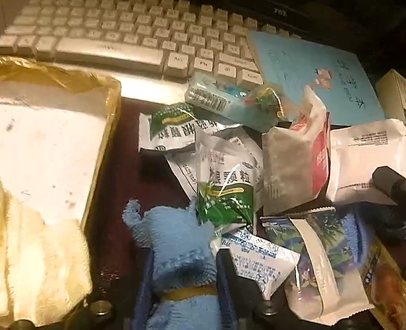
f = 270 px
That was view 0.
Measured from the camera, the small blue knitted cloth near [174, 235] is 11.4cm away.
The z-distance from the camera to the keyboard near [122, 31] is 24.2cm.
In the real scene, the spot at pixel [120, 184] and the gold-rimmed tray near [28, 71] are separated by 11.9cm, point to point.
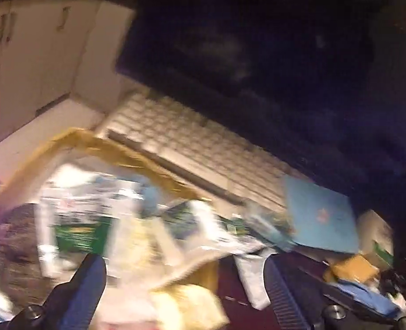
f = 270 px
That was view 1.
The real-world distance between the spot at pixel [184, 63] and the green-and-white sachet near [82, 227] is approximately 30.2cm.
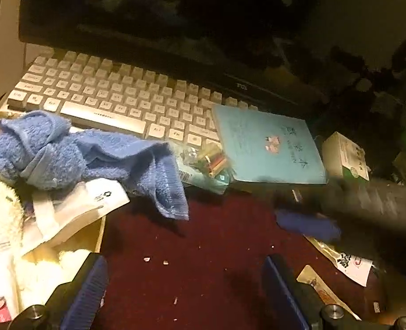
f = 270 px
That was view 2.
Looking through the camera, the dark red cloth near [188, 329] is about 18.3cm away.
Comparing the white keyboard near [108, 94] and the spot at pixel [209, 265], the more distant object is the white keyboard near [108, 94].
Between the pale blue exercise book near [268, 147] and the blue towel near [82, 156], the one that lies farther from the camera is the pale blue exercise book.
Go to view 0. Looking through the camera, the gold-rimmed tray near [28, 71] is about 17.3cm away.
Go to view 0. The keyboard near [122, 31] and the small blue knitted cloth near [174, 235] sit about 21.8cm from each other.
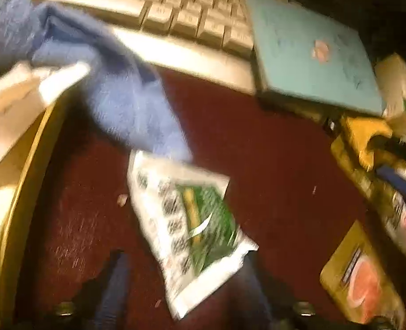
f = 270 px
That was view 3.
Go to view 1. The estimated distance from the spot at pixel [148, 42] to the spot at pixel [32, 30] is 90.1cm.
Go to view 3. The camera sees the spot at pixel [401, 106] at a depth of 23.3cm.
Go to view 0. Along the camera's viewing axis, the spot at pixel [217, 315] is 10.4cm out.
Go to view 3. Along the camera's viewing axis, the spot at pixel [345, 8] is 28.2cm out.
